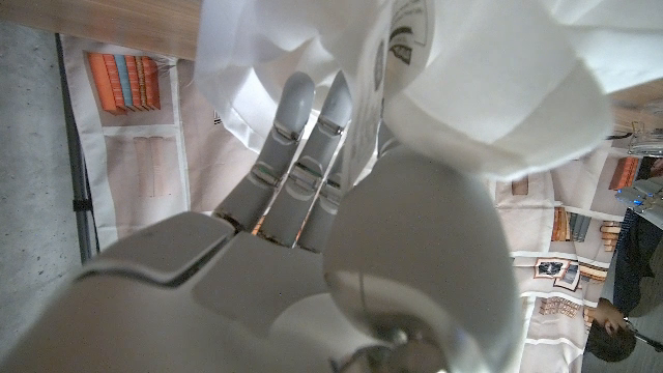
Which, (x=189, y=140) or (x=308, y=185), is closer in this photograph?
(x=308, y=185)

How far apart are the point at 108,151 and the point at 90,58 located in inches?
7.08

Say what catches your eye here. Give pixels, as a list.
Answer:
- bunched white cloth (487, 93)

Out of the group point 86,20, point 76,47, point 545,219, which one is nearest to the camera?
point 86,20

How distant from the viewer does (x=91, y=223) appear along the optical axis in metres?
0.551

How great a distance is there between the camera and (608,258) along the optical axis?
0.824 metres

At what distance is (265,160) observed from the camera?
0.104 metres

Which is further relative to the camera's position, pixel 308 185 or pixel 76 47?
pixel 76 47

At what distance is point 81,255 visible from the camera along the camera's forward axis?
56.0cm

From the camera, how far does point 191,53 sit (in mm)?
465

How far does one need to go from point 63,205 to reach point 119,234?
12.3 cm

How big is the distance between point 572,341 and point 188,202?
1.376 m

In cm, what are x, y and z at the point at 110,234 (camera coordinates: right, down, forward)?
(-55.3, 9.0, 56.3)

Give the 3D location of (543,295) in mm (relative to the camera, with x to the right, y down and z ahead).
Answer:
(731, 328, 809)

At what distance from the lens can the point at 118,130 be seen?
52.8 centimetres

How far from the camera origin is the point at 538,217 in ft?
2.510

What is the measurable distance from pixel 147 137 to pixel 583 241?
4.535 feet

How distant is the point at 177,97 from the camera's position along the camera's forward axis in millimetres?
535
